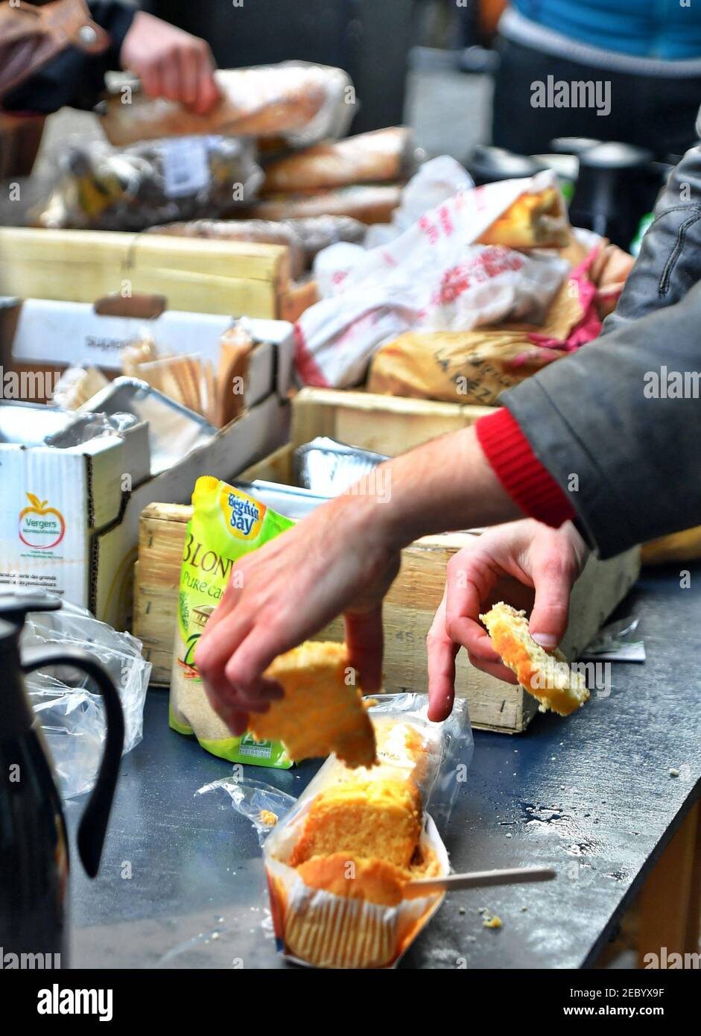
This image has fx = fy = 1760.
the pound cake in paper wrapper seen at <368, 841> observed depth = 1.13 m
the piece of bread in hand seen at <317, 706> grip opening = 0.08 m
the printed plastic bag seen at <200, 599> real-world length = 0.20 m
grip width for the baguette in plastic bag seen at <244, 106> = 0.08 m
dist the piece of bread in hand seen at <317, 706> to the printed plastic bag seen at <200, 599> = 0.27 m
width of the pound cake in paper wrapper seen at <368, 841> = 0.10 m
